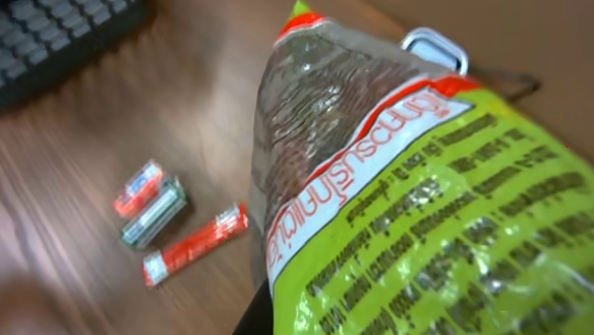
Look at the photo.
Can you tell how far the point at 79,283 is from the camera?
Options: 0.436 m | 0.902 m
0.436 m
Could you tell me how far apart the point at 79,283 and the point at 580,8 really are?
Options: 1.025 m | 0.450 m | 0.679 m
0.679 m
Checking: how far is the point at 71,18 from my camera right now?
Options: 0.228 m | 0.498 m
0.498 m
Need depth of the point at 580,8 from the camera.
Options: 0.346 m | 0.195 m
0.346 m
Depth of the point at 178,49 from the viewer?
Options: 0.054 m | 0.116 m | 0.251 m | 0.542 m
0.542 m
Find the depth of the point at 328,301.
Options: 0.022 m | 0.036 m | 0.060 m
0.060 m
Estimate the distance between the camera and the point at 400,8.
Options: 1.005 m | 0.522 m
0.522 m
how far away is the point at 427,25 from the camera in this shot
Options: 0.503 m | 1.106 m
0.503 m
